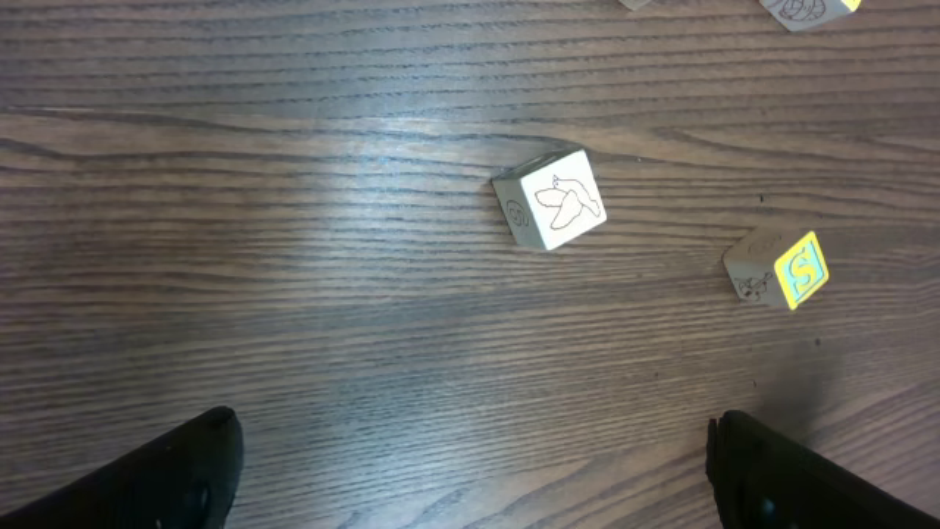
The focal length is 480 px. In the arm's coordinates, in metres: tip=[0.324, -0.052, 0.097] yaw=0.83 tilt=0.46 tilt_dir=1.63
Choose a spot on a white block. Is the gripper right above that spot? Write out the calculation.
White block: pixel (547, 191)
Spot straight below the gripper: (383, 314)
Gap right in the image ≈ 0.057 m
Gap up in the image ≈ 0.051 m
Image right, in the arm's axes = (cos(yaw), sin(yaw)) = (cos(0.83), sin(0.83)) = (0.675, 0.738)
Image up, in the arm's axes = (-sin(yaw), cos(yaw)) = (-0.738, 0.675)
Move = gap right × image right + gap up × image up = 0.057 × (0.675, 0.738) + 0.051 × (-0.738, 0.675) = (0.001, 0.076) m
Target = tip + move = (0.324, -0.052) + (0.001, 0.076) = (0.325, 0.024) m
Length of the move = √(0.001² + 0.076²) = 0.076 m
Lined up (within 0.02 m)? 0.076 ≥ 0.02, so no
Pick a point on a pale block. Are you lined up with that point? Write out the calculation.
Pale block: pixel (774, 262)
Spot straight below the gripper: (383, 314)
Gap right in the image ≈ 0.179 m
Gap up in the image ≈ 0.020 m
Image right, in the arm's axes = (cos(yaw), sin(yaw)) = (cos(0.83), sin(0.83)) = (0.675, 0.738)
Image up, in the arm's axes = (-sin(yaw), cos(yaw)) = (-0.738, 0.675)
Move = gap right × image right + gap up × image up = 0.179 × (0.675, 0.738) + 0.020 × (-0.738, 0.675) = (0.106, 0.146) m
Target = tip + move = (0.324, -0.052) + (0.106, 0.146) = (0.430, 0.094) m
Length of the move = √(0.106² + 0.146²) = 0.180 m
Lined up (within 0.02 m)? 0.180 ≥ 0.02, so no
